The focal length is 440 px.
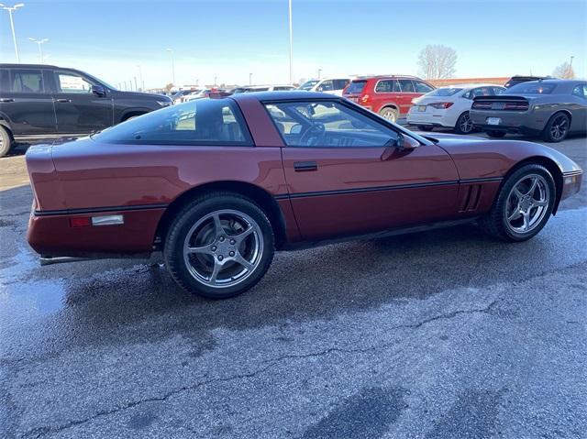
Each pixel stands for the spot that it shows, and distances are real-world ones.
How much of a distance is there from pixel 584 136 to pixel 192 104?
11263 mm

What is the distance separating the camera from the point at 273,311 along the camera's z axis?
9.09 feet

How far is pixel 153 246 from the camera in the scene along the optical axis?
9.07 feet

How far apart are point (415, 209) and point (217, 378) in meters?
1.97

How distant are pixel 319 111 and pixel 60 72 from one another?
7.39m

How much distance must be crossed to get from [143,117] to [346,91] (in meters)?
11.5

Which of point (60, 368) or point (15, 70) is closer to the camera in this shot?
point (60, 368)

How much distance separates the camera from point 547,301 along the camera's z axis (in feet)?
9.39

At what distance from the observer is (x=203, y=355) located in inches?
91.3

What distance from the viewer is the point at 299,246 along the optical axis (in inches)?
122

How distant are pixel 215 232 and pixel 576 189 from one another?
132 inches

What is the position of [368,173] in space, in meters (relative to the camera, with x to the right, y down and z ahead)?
(0.53, -0.32, 3.12)

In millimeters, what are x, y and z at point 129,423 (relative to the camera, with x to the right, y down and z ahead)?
(-688, 859, 1850)

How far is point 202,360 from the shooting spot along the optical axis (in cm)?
227

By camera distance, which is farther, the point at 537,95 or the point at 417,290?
the point at 537,95

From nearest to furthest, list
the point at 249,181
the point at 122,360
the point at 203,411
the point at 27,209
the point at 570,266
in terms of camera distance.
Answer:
the point at 203,411
the point at 122,360
the point at 249,181
the point at 570,266
the point at 27,209

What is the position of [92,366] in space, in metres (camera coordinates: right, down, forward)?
(-1.02, 0.74, 2.23)

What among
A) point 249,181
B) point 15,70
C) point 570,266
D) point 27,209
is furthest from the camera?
point 15,70

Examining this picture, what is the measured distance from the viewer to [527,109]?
9.12 metres

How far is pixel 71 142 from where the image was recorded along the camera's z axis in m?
3.05

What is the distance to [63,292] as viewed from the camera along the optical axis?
304 centimetres

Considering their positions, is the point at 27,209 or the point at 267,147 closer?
the point at 267,147

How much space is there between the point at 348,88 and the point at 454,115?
3864 millimetres
